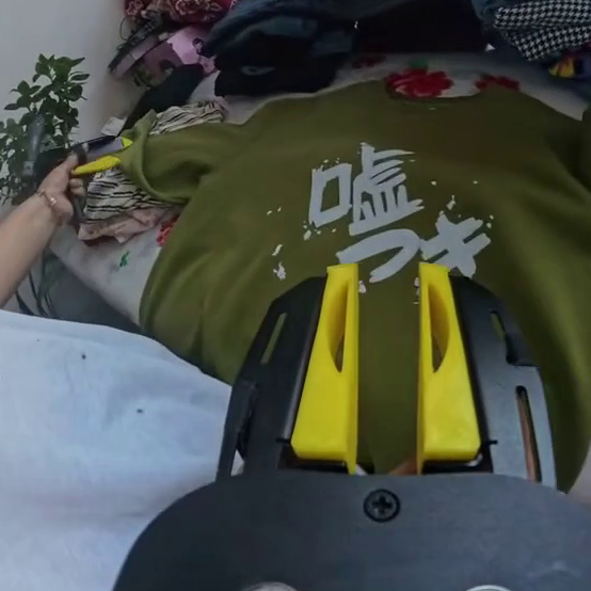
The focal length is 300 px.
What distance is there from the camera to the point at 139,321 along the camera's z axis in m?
0.554

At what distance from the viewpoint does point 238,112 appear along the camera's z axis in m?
0.730

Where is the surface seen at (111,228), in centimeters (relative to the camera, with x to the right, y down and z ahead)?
(-45.7, -15.0, 67.3)

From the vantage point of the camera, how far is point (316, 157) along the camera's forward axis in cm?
49.1

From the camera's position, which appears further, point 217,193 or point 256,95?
point 256,95

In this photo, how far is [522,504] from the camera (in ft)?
0.120

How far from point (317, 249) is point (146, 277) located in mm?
380

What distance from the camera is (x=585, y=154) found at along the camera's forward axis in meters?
0.249

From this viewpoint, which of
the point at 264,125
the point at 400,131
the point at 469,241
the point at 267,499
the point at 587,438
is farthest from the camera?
the point at 264,125

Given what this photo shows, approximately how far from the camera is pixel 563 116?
30.7 centimetres

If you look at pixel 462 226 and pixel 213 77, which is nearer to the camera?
pixel 462 226

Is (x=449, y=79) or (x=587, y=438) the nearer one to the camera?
(x=587, y=438)

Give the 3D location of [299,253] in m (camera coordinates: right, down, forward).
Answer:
(0.004, -0.059, 0.426)

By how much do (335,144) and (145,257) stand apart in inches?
17.76

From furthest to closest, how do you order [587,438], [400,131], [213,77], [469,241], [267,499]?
[213,77] → [400,131] → [469,241] → [587,438] → [267,499]

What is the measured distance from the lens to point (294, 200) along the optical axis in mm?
474

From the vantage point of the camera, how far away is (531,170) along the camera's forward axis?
291 mm

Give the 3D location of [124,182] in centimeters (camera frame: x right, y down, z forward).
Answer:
(-41.9, -25.1, 64.4)

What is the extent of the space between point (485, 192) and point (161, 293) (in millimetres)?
528

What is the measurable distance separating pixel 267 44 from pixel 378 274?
67.0cm

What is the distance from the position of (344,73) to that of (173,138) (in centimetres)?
45.6

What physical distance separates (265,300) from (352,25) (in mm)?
681

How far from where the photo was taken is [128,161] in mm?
642
